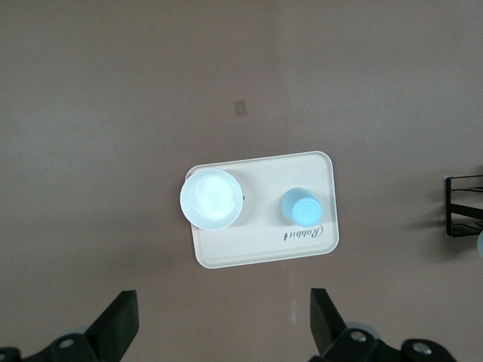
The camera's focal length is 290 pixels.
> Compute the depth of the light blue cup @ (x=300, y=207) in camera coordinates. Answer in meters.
Depth: 0.532 m.
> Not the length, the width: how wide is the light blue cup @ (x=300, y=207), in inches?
Maybe 2.7 in.
